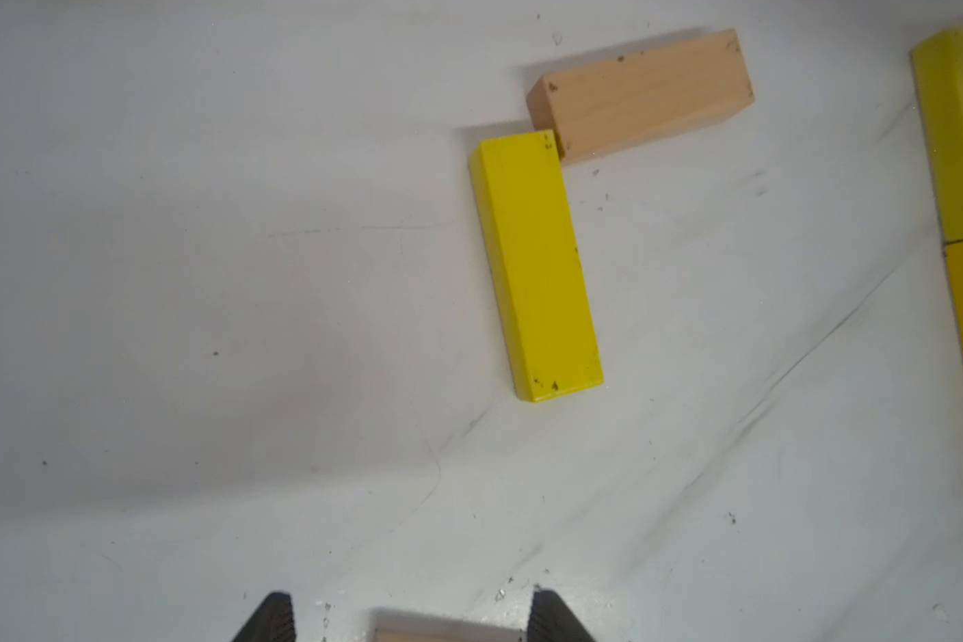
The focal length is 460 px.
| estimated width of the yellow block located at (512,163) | 1.2 inches |
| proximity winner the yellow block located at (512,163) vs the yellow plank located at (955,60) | the yellow block |
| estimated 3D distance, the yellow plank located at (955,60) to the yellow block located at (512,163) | 8.6 inches |
